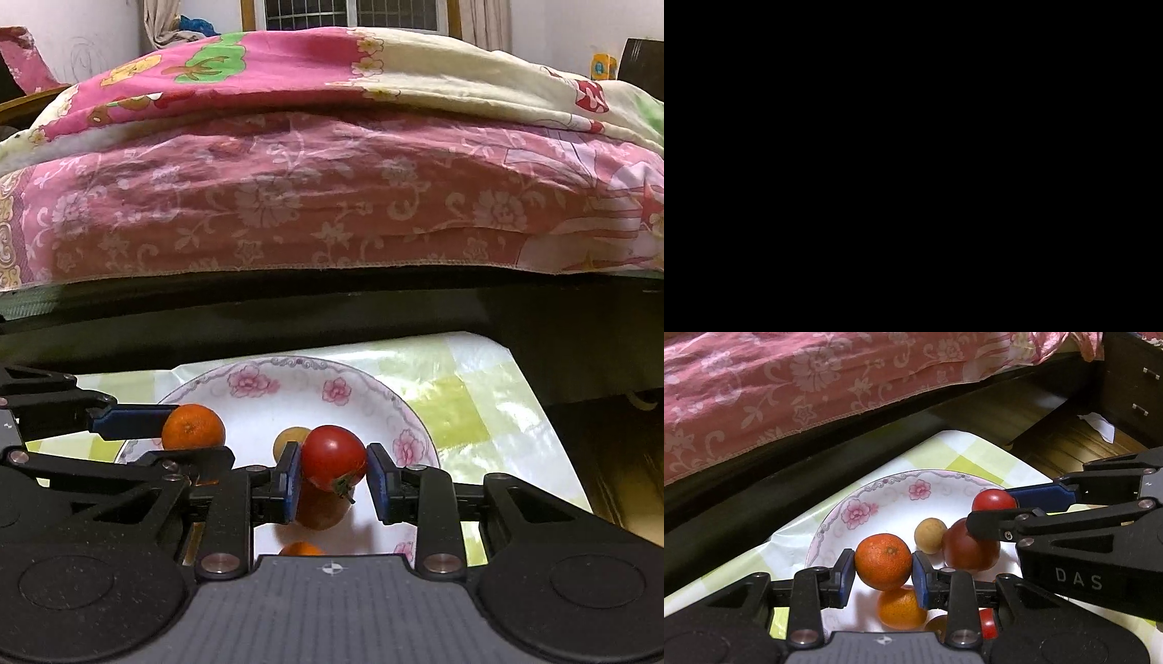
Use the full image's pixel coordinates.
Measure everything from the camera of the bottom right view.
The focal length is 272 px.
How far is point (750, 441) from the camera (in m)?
0.186
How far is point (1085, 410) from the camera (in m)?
1.018
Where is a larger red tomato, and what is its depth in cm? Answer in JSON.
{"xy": [969, 550], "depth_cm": 16.7}
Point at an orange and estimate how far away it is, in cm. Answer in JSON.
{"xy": [882, 561], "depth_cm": 13.6}
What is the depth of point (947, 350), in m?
0.271
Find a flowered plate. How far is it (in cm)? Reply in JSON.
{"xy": [882, 492], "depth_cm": 22.2}
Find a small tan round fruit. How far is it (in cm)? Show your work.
Position in the image: (930, 535)
Opposite edges: (914, 531), (942, 538)
Size in pixels = √((942 - 914)² + (538 - 531)²) = 29 px
True size ≈ 2.1 cm
Depth = focal length × true size / size in pixels = 272 × 2.1 / 29 = 19.7 cm
